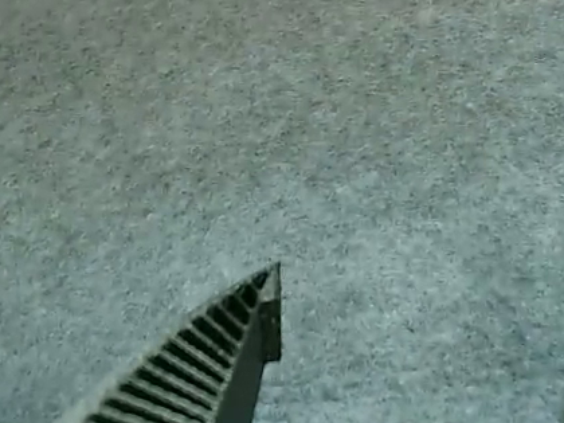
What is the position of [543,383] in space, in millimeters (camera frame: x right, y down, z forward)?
(82, 54, 189)

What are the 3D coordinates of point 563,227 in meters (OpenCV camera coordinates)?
(0.102, 0.006, 0.217)

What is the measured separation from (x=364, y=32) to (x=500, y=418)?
0.19 meters

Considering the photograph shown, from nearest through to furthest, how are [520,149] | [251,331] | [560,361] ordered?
[251,331]
[560,361]
[520,149]

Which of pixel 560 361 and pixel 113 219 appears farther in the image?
pixel 113 219

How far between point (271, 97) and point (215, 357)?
0.20 meters

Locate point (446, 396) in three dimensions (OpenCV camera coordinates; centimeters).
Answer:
(5.2, 5.9, 19.3)

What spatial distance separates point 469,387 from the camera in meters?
0.19

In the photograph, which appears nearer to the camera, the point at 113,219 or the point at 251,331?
the point at 251,331

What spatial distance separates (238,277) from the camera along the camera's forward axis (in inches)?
9.24

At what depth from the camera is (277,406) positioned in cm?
20.4

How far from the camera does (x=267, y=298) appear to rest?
0.377 ft

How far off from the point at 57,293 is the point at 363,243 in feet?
0.41

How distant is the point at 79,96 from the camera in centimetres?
31.8

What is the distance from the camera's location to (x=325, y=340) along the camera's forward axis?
213mm

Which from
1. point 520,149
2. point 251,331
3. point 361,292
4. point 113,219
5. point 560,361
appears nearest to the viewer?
point 251,331

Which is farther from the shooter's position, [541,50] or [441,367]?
[541,50]

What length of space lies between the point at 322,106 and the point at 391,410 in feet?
0.46

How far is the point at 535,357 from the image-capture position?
19.4cm

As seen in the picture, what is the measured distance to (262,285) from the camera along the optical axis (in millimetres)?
121

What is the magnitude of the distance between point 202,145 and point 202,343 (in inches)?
7.37

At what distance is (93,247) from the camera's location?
0.26 m

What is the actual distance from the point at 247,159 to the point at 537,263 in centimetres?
12.7
